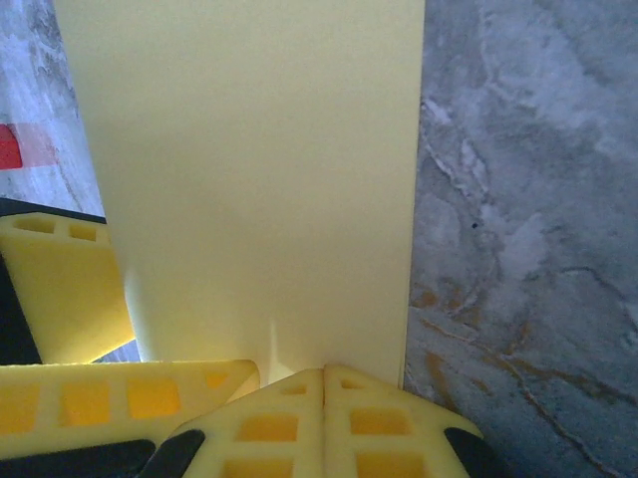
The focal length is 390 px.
Prompt: To aim straight at the paper at <258, 178>, how far up or down in the gripper's frame should the gripper travel, in centimetres?
Response: Up by 4.7cm

Prompt: How far sideways must you move the gripper to be aligned with the paper at <258, 178>, in centimetres?
Response: Left by 1.5cm

Prompt: The paper at <258, 178>: how far in front of the fingers, along the direction the hand points, in centimetres?
Response: 1.6cm

